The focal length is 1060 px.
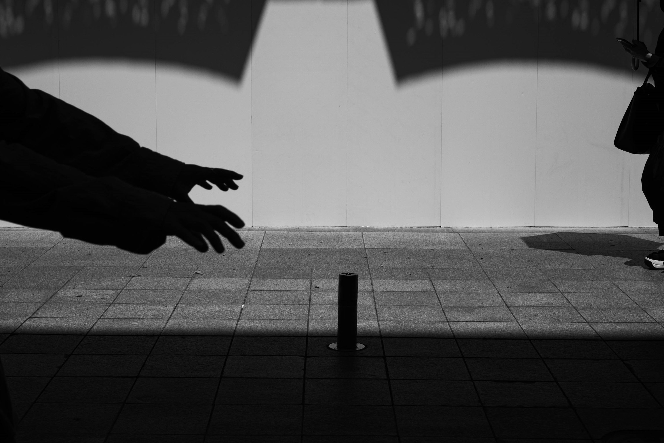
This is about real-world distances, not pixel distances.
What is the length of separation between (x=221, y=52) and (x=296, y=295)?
331 cm

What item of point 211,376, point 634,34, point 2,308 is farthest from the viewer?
point 634,34

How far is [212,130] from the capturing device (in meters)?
9.96

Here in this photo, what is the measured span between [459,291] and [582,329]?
3.93 feet

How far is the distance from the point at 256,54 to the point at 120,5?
4.42 ft

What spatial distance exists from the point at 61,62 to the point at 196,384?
5.40 m

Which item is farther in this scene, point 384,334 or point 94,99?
point 94,99

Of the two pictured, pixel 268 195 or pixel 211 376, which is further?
pixel 268 195

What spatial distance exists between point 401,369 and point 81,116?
10.5ft

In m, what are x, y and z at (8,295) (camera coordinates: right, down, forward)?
(-2.24, 0.51, 7.32)

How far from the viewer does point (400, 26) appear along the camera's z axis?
975 centimetres

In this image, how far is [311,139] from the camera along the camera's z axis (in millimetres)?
9934

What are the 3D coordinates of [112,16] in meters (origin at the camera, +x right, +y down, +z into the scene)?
(-2.05, -1.91, 9.80)

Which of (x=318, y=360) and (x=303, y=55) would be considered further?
(x=303, y=55)

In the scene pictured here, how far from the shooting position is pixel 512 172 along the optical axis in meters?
10.0

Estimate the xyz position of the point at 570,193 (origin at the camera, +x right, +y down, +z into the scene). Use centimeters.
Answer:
(226, -27, 1009)

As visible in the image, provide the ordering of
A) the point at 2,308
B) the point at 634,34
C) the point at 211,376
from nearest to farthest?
the point at 211,376, the point at 2,308, the point at 634,34

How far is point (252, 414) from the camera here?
195 inches

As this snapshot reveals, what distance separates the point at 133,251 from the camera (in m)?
1.96

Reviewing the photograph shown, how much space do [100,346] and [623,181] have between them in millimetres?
5817

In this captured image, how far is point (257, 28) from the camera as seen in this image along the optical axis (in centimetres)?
976

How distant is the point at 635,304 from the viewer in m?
7.16

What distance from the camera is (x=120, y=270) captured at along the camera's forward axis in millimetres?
8205
